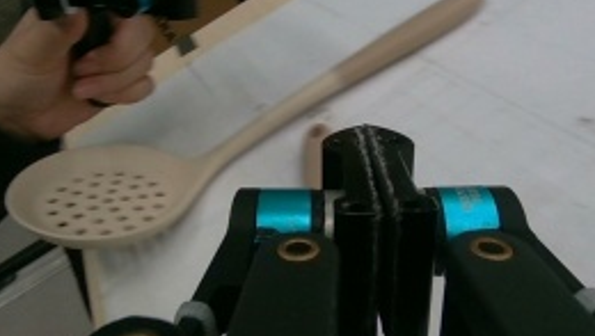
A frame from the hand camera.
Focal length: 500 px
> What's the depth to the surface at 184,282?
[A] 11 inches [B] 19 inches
[A] 11 inches
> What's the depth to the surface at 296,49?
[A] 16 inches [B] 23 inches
[A] 16 inches
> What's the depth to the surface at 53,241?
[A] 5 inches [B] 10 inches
[B] 10 inches
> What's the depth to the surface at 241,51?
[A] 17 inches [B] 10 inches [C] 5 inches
[A] 17 inches
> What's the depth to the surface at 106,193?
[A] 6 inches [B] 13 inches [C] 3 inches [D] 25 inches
[B] 13 inches
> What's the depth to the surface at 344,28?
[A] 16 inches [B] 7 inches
[A] 16 inches
